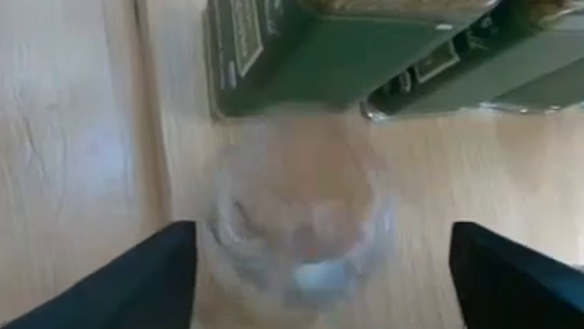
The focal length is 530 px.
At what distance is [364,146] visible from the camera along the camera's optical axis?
6.80 inches

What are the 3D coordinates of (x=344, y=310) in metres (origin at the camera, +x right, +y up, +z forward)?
(0.016, -0.044, 0.161)

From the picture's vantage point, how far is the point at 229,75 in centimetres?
13.8

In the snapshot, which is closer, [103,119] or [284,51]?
[284,51]

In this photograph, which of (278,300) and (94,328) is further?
(278,300)

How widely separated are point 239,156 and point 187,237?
61mm

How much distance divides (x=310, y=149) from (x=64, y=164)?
0.288ft

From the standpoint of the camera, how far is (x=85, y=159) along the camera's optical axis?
0.184 metres

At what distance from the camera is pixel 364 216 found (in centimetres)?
16.4

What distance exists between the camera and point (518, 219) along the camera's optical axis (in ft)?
0.634

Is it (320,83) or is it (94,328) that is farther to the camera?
(320,83)

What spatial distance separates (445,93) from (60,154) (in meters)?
0.130

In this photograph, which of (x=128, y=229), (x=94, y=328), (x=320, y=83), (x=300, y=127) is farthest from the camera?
(x=128, y=229)

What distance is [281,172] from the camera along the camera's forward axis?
15.7 centimetres

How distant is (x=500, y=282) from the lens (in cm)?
8.7

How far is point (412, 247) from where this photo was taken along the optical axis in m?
0.175

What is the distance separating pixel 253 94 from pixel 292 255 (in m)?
0.048

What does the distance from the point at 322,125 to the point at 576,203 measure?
4.40 inches

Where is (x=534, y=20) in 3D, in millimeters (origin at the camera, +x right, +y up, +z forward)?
(51, 30, 111)

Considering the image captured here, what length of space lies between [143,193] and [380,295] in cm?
9.0

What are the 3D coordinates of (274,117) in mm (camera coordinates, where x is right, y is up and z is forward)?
(-5, 14, 159)

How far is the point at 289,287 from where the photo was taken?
15.2 centimetres

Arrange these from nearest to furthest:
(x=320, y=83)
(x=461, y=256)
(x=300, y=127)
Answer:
(x=461, y=256) < (x=320, y=83) < (x=300, y=127)
